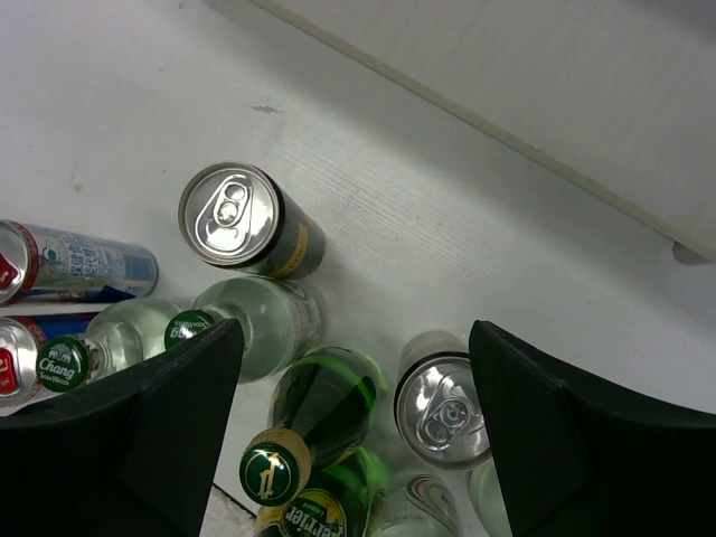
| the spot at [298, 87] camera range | 37.6 centimetres |
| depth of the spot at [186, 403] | 10.2 centimetres |
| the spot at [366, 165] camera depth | 36.5 centimetres |
